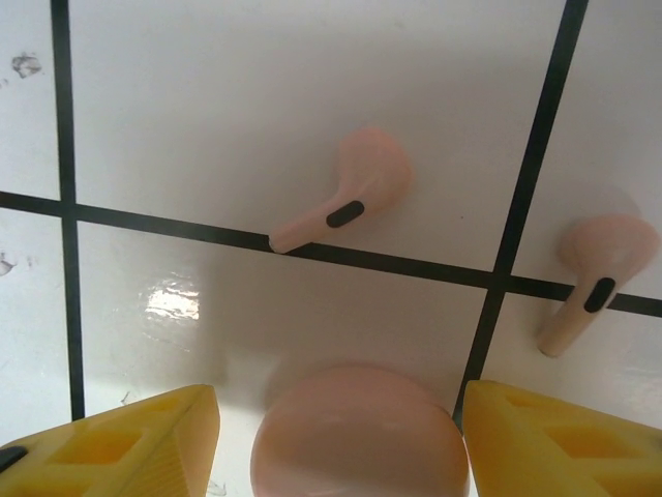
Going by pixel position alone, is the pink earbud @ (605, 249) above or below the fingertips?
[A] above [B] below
[A]
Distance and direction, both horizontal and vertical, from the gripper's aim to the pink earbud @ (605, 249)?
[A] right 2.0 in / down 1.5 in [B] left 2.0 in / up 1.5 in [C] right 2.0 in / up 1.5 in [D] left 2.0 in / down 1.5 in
[C]
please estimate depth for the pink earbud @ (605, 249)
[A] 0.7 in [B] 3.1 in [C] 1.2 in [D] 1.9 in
[B]
